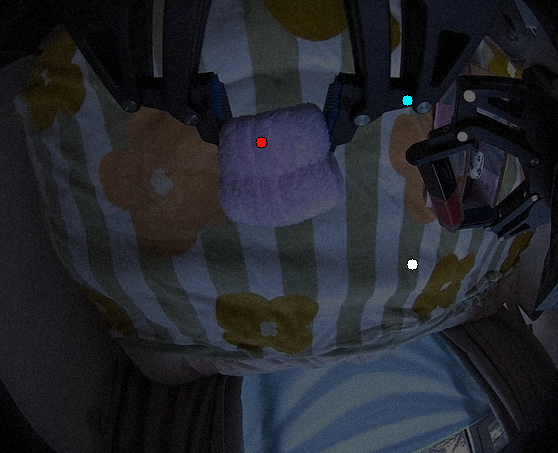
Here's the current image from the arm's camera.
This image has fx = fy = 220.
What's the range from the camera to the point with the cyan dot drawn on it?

about 6.7 centimetres

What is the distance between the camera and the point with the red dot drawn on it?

about 8.3 centimetres

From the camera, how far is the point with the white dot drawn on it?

about 44.3 centimetres

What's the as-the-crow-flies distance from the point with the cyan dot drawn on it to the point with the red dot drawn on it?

about 6.5 centimetres

